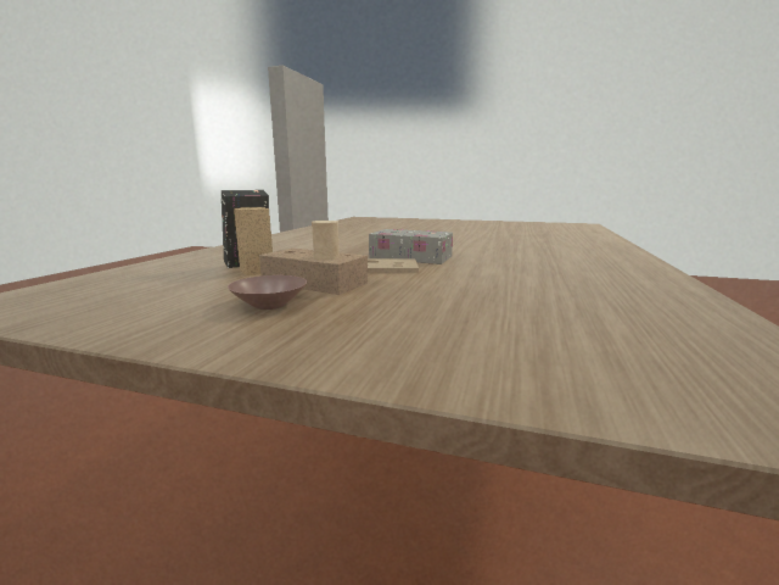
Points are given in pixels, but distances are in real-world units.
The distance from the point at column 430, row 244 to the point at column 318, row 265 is 24.0 cm.
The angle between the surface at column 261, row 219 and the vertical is 0°.
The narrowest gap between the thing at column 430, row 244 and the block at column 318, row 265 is 15.3 cm.
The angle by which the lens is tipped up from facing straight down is 74°.
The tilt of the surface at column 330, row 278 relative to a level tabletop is 90°.
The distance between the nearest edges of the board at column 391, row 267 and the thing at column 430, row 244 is 1.2 cm.
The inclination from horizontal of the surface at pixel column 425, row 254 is 90°.
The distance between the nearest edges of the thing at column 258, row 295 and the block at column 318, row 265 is 3.0 cm.
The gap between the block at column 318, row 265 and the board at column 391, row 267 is 4.5 cm.
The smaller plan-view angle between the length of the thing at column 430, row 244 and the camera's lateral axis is 21°.
